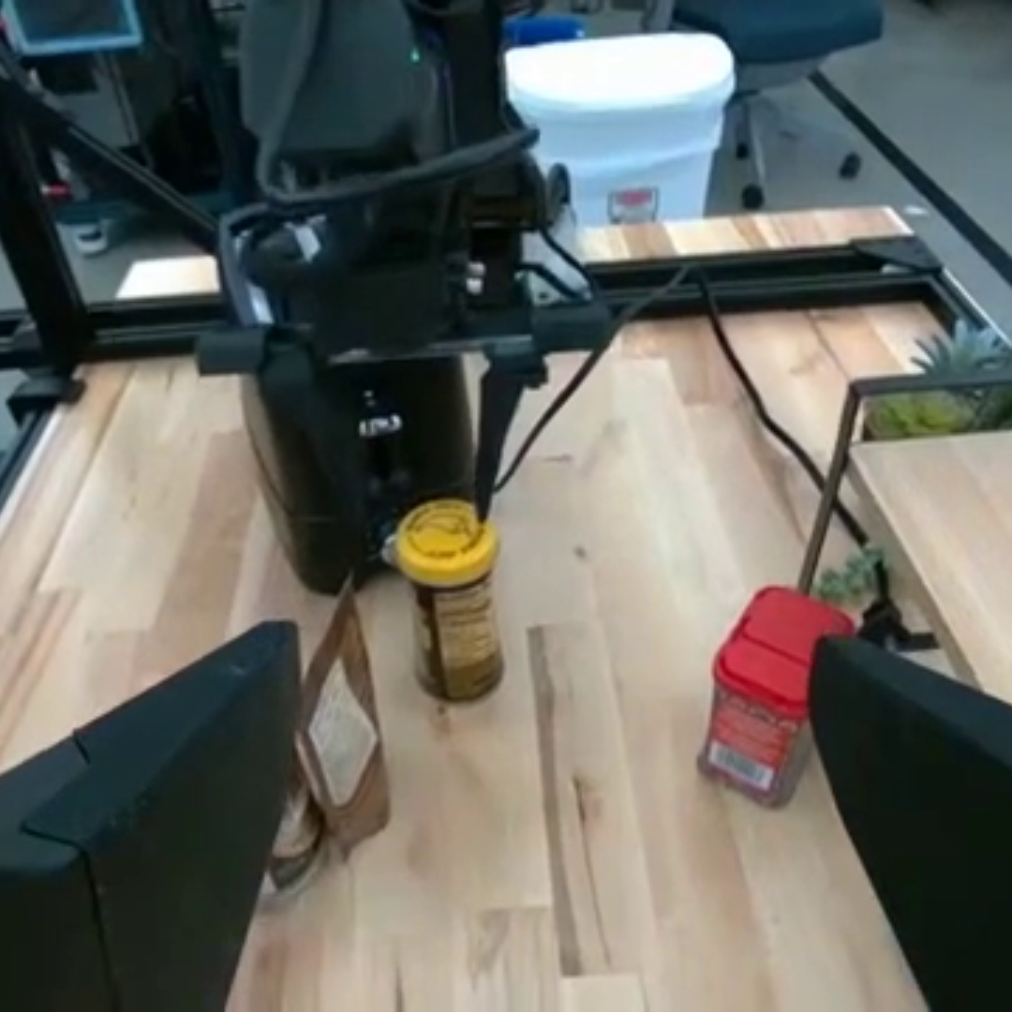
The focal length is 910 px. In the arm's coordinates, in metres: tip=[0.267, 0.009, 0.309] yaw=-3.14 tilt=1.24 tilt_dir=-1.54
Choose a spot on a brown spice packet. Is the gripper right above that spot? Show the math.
Brown spice packet: pixel (338, 706)
Spot straight below the gripper: below the picture
Offset right in the picture ≈ -0.090 m
Offset up in the picture ≈ 0.173 m
Picture right, in the arm's axes = (cos(yaw), sin(yaw)) = (cos(-3.14), sin(-3.14)) = (-1.000, -0.002)
Picture up, in the arm's axes = (-sin(yaw), cos(yaw)) = (0.002, -1.000)
Move = offset right × picture right + offset up × picture up = -0.090 × (-1.000, -0.002) + 0.173 × (0.002, -1.000) = (0.090, -0.173) m
Goal = tip + move = (0.267, 0.009) + (0.090, -0.173) = (0.357, -0.164) m
Distance to move = √(0.090² + (-0.173)²) = 0.195 m
Lined up (within 0.02 m)? 0.195 ≥ 0.02, so no
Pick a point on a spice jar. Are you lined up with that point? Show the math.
Spice jar: pixel (445, 535)
Spot straight below the gripper: below the picture
Offset right in the picture ≈ -0.045 m
Offset up in the picture ≈ 0.256 m
Picture right, in the arm's axes = (cos(yaw), sin(yaw)) = (cos(-3.14), sin(-3.14)) = (-1.000, -0.002)
Picture up, in the arm's axes = (-sin(yaw), cos(yaw)) = (0.002, -1.000)
Move = offset right × picture right + offset up × picture up = -0.045 × (-1.000, -0.002) + 0.256 × (0.002, -1.000) = (0.046, -0.256) m
Goal = tip + move = (0.267, 0.009) + (0.046, -0.256) = (0.313, -0.247) m
Distance to move = √(0.046² + (-0.256)²) = 0.260 m
Lined up (within 0.02 m)? 0.260 ≥ 0.02, so no
